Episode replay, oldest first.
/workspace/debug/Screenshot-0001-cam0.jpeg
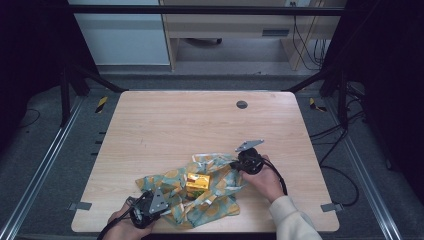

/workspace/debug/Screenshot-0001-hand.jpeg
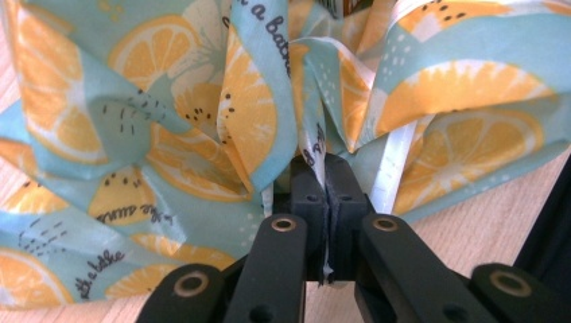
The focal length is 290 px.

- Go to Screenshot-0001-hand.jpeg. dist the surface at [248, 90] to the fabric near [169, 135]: 5 cm
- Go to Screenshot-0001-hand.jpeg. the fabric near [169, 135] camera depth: 12 cm
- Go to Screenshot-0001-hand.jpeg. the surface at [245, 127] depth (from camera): 9 cm
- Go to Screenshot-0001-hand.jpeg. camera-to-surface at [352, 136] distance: 11 cm
